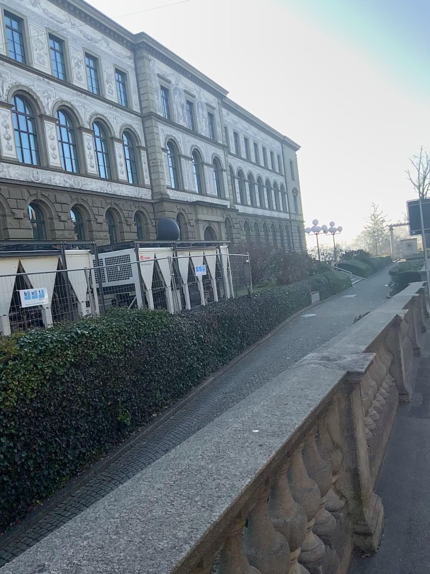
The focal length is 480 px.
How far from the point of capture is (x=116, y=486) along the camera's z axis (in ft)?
4.16

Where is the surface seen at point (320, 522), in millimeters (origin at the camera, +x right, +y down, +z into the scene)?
(531, 1207, 2379)

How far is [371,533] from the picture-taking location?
2.65m

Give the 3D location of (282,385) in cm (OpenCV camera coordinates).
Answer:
(32, 49, 221)

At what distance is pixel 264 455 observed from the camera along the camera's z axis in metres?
1.40

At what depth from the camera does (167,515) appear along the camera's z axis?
106cm

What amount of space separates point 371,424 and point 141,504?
7.60 ft

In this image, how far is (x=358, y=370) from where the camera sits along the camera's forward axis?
8.73 ft

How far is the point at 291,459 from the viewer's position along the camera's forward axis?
2.10 m

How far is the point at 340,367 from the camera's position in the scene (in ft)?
8.44

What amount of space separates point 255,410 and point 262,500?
326 millimetres

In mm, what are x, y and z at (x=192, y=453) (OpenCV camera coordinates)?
(-65, 520, 1440)

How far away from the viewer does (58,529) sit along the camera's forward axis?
1.07 meters

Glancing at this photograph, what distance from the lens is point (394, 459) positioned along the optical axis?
3887mm
